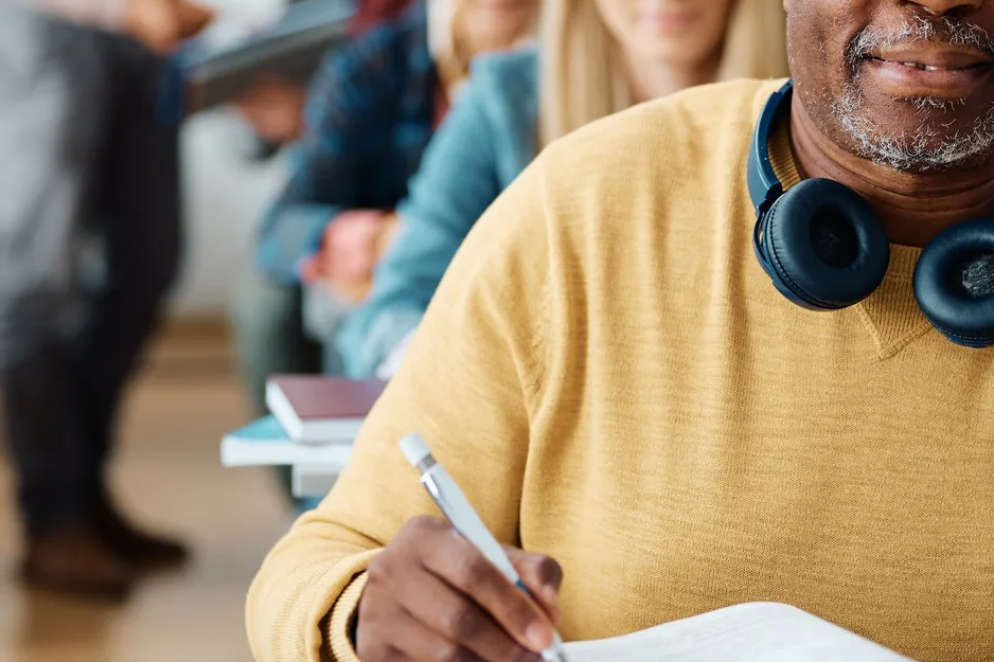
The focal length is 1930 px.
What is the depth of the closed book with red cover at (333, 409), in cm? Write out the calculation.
Edge pixels: (265, 391), (381, 393)
Real size ≈ 9.6 cm
Size in pixels = √((381 − 265)² + (393 − 391)²) = 116 px
Depth = focal length × real size / size in pixels = 1930 × 9.6 / 116 = 159.7 cm
